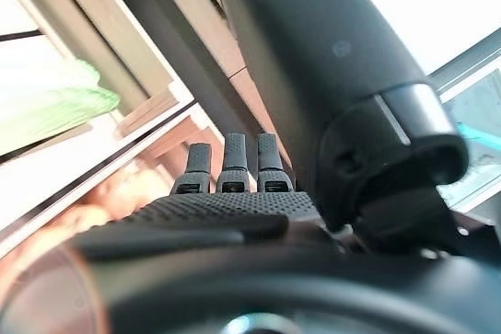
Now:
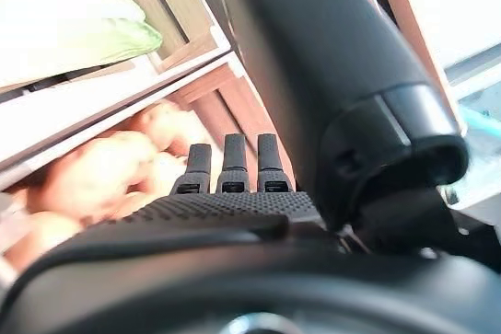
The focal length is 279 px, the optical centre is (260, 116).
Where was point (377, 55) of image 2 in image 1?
on the gripper
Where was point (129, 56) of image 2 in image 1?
[84, 121]
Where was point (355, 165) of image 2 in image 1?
on the gripper
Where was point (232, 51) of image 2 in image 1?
[196, 102]
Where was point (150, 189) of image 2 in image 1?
hidden
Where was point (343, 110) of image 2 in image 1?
on the gripper
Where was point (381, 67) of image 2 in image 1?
on the gripper
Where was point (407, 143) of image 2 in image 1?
on the gripper
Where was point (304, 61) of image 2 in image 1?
on the gripper
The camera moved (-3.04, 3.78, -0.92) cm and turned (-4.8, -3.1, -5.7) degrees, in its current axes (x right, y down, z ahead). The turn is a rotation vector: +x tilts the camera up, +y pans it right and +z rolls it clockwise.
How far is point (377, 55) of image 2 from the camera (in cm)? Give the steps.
Same point in image 1: it moves with the camera, so can't triangulate
Depth ≈ 5.9 cm
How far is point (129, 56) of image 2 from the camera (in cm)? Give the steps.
Same point in image 1: (84, 121)
Lens distortion: small
Corrected for the turn = (84, 121) rotated by (4.8, 3.1, 5.7) degrees = (105, 82)
Shift in y = 82 - 56 = 26 px
Pixels from centre = 82 - 116 = -34 px
Depth = (focal length × move down - pixels from centre × move ahead) / shift = (279 × 3.78 - (-34) × (-0.92)) / 26 = (1054.62 - 31.28) / 26 = 1023.34 / 26 = 39.4 cm
